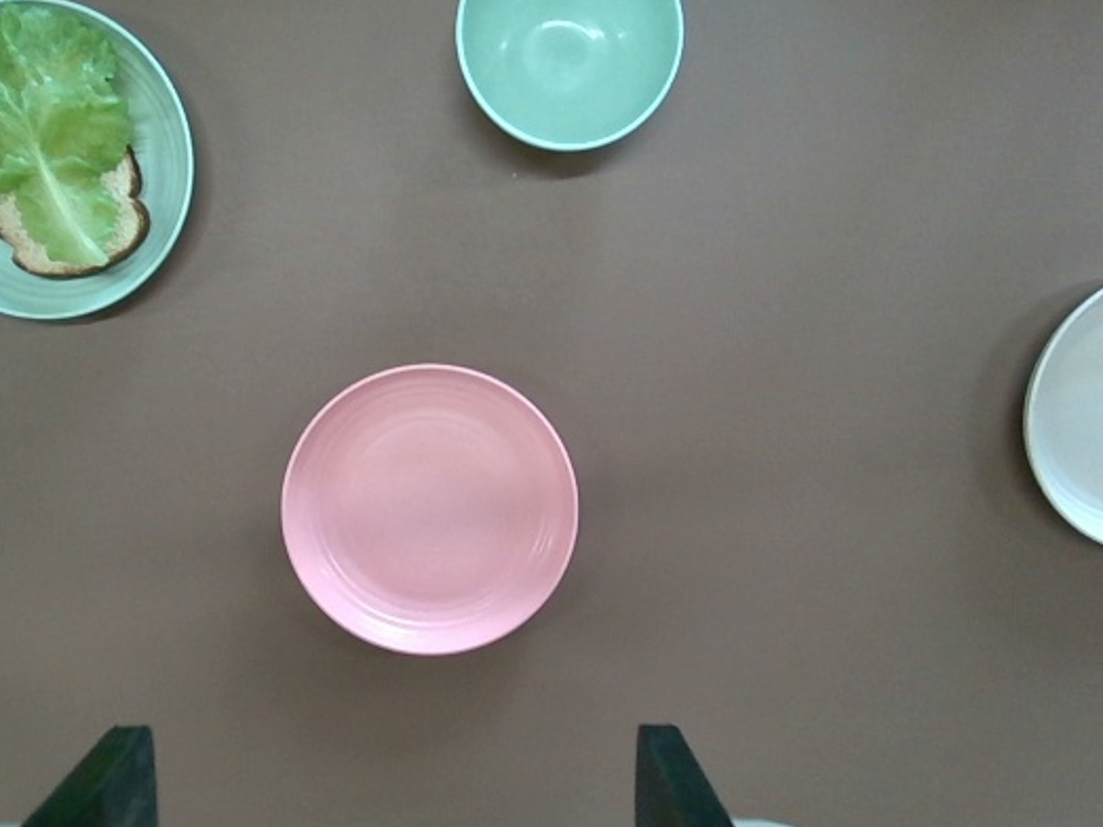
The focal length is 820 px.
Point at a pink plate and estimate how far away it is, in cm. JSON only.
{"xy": [431, 498], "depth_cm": 56.6}
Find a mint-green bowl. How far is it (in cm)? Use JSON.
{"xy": [572, 5], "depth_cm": 51.4}
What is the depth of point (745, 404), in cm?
55.9
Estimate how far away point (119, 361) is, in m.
0.553
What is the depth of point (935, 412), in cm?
56.0
